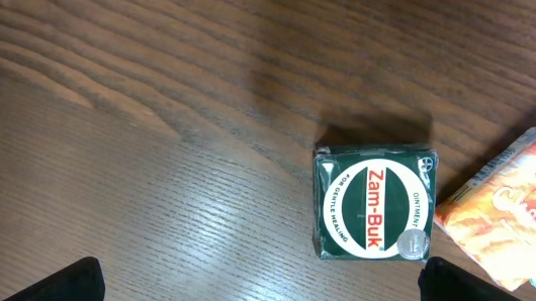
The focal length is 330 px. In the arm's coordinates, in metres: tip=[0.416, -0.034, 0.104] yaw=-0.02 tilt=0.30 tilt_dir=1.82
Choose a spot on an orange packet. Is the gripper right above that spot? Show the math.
Orange packet: pixel (509, 217)
Spot straight below the gripper: (272, 186)
Gap right in the picture: about 0.122 m
Gap up in the picture: about -0.007 m
Picture right, in the arm's axes = (cos(yaw), sin(yaw)) = (cos(-0.02), sin(-0.02)) = (1.000, -0.020)
Picture up, in the arm's axes = (-sin(yaw), cos(yaw)) = (0.020, 1.000)
Move = gap right * picture right + gap up * picture up = 0.122 * (1.000, -0.020) + (-0.007) * (0.020, 1.000) = (0.122, -0.009) m
New position = tip + move = (0.416, -0.034) + (0.122, -0.009) = (0.538, -0.043) m
Distance to move = sqrt(0.122^2 + (-0.009)^2) = 0.122 m
Lined up (within 0.02 m)? 0.122 >= 0.02, so no
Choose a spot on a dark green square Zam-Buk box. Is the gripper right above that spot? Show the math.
Dark green square Zam-Buk box: pixel (373, 180)
Spot straight below the gripper: (272, 186)
Gap right in the picture: about 0.054 m
Gap up in the picture: about 0.011 m
Picture right, in the arm's axes = (cos(yaw), sin(yaw)) = (cos(-0.02), sin(-0.02)) = (1.000, -0.020)
Picture up, in the arm's axes = (-sin(yaw), cos(yaw)) = (0.020, 1.000)
Move = gap right * picture right + gap up * picture up = 0.054 * (1.000, -0.020) + 0.011 * (0.020, 1.000) = (0.054, 0.010) m
New position = tip + move = (0.416, -0.034) + (0.054, 0.010) = (0.470, -0.024) m
Distance to move = sqrt(0.054^2 + 0.010^2) = 0.055 m
Lined up (within 0.02 m)? 0.055 >= 0.02, so no
